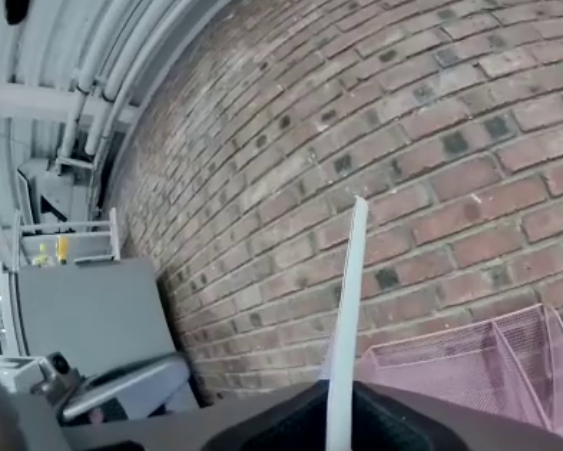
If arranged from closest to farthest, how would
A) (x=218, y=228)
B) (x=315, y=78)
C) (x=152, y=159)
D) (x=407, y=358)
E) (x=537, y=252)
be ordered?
(x=537, y=252) < (x=407, y=358) < (x=315, y=78) < (x=218, y=228) < (x=152, y=159)

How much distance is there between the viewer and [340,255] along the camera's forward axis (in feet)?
1.325

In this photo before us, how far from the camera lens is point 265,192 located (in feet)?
1.775

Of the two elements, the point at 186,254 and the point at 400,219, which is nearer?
the point at 400,219

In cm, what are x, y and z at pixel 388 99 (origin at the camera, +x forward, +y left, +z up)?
(36.8, -18.8, 25.3)

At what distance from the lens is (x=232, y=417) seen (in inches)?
2.23

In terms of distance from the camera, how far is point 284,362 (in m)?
0.480

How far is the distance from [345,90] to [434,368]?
58.1cm

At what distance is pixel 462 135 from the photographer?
0.281m

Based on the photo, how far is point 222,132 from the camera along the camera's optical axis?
0.683m

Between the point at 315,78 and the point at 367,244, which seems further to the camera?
the point at 315,78

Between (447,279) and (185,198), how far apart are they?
2.714ft

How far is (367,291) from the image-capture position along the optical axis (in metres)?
0.362

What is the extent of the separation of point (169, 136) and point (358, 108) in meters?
0.854

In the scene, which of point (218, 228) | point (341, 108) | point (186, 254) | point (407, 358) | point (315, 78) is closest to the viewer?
point (407, 358)

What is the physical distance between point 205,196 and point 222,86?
380 mm

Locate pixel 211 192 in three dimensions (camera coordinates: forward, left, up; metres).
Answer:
(0.692, 0.215, 0.103)

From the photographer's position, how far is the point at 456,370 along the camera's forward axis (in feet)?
0.763

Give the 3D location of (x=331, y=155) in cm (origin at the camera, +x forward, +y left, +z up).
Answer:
(43.5, -9.6, 14.5)

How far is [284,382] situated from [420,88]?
0.738 meters

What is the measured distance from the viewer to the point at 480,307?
23.2cm

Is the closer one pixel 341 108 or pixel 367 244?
pixel 367 244

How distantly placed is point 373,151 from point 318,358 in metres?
0.450
